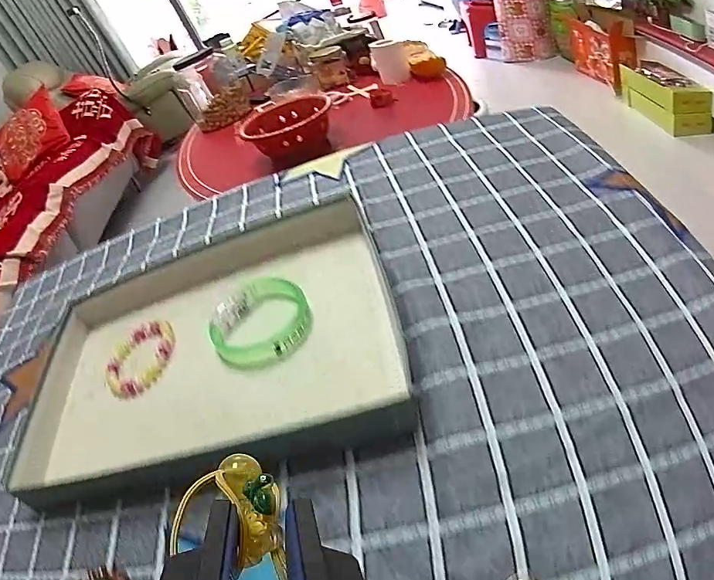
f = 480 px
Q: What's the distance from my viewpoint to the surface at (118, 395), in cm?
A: About 32.7 centimetres.
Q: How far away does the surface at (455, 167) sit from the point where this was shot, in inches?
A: About 17.5 inches.
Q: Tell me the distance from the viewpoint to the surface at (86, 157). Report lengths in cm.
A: About 166.3 centimetres.
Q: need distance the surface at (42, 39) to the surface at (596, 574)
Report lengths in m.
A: About 3.769 metres.
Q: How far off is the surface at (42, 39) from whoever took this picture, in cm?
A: About 249.3 centimetres.
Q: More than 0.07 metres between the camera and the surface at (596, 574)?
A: Yes.
